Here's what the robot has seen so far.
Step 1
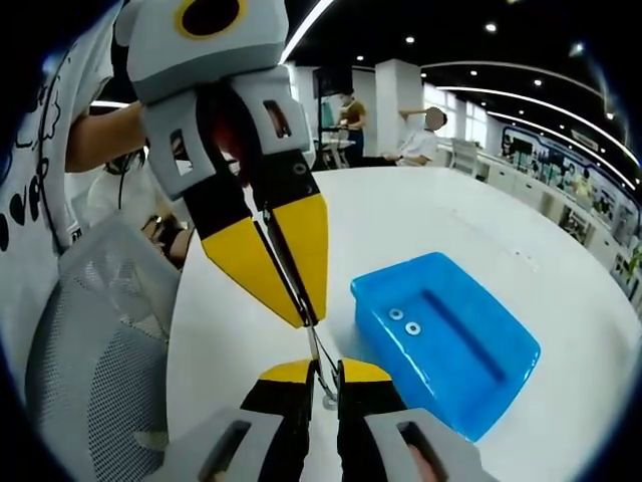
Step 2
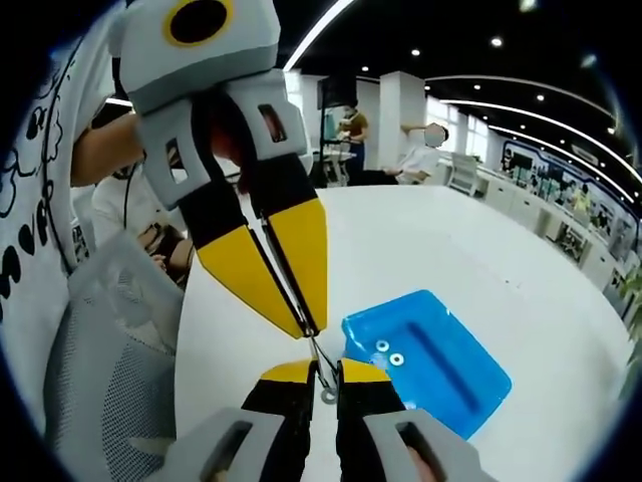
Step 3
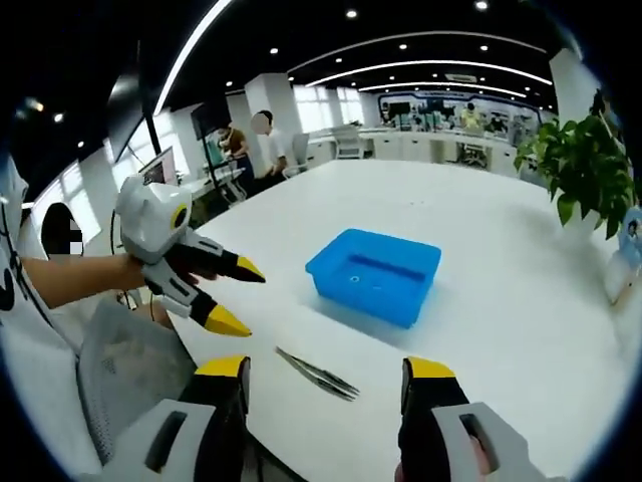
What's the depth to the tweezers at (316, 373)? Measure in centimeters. 21.9 cm.
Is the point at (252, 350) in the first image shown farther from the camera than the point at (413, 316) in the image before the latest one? No.
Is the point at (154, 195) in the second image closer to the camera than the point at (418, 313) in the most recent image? Yes.
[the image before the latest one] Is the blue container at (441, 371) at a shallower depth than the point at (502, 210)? Yes.
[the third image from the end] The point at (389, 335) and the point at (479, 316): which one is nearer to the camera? The point at (389, 335).
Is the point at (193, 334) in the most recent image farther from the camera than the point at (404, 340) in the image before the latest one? Yes.
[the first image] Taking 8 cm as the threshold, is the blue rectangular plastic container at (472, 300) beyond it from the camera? Yes.
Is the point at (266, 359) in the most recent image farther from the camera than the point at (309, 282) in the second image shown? Yes.
